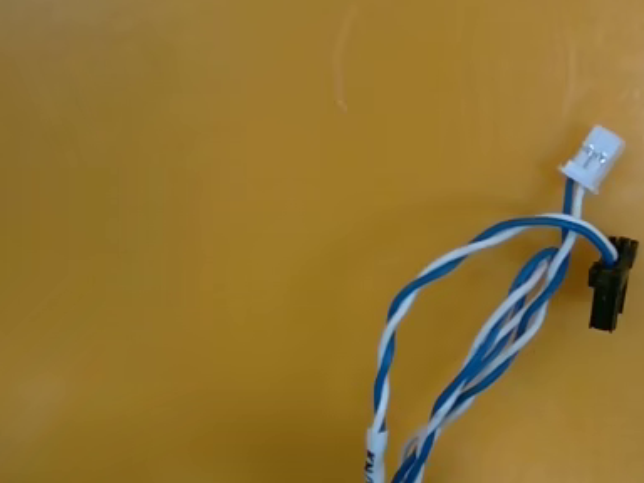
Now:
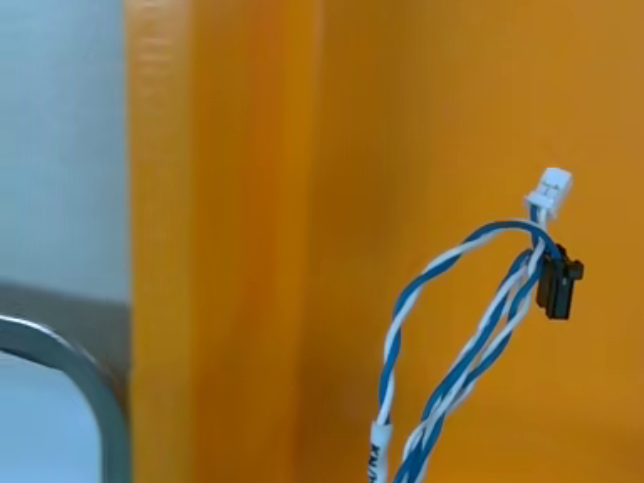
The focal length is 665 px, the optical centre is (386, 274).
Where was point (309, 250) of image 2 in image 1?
out of view
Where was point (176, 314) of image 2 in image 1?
out of view
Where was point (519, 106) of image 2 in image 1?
out of view
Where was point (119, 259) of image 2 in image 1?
out of view
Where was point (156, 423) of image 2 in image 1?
out of view
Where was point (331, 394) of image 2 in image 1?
out of view
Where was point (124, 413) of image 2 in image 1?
out of view
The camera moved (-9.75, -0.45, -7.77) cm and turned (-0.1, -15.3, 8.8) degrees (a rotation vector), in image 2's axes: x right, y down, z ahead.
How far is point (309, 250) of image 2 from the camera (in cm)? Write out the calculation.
Match in image 1: out of view, so can't triangulate
Depth ≈ 20.6 cm
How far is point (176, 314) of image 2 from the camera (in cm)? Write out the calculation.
Match in image 1: out of view, so can't triangulate
Depth ≈ 14.6 cm
